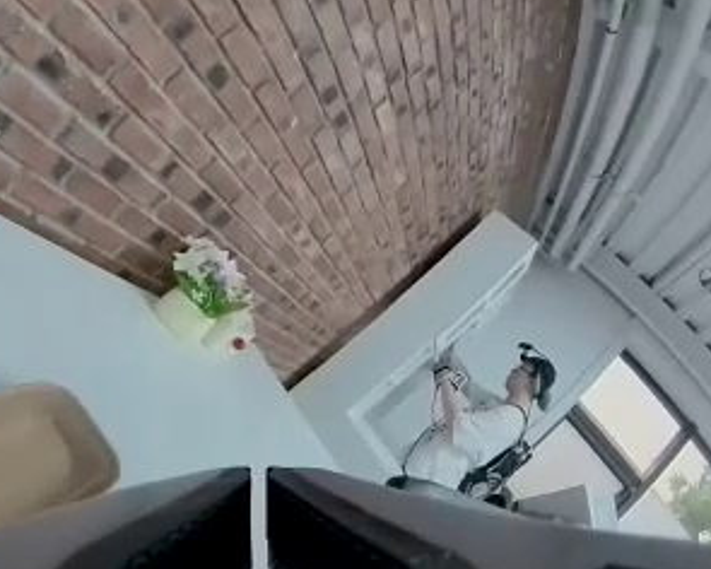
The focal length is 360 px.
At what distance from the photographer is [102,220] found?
0.527m

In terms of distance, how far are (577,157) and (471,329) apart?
1.055 meters

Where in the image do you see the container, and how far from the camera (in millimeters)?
(10,459), 189 millimeters

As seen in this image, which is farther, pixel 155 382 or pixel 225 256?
pixel 225 256

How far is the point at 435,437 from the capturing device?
1659mm

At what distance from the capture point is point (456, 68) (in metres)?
0.919

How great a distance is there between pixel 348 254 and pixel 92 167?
831mm

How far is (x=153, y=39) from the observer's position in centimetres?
40.4

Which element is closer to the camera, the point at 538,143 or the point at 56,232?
the point at 56,232

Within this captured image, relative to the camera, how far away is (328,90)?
2.268ft

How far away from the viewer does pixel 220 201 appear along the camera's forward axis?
0.692 meters

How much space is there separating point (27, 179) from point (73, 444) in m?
0.411

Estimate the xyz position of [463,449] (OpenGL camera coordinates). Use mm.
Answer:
(505, -729, -1568)

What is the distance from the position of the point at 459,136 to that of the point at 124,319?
111.1 cm

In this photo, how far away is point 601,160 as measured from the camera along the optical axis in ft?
5.452

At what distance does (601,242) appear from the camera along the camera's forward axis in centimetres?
263.0

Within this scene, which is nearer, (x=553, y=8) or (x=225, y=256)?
(x=225, y=256)

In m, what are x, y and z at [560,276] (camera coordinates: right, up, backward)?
(1.541, 0.065, -2.675)
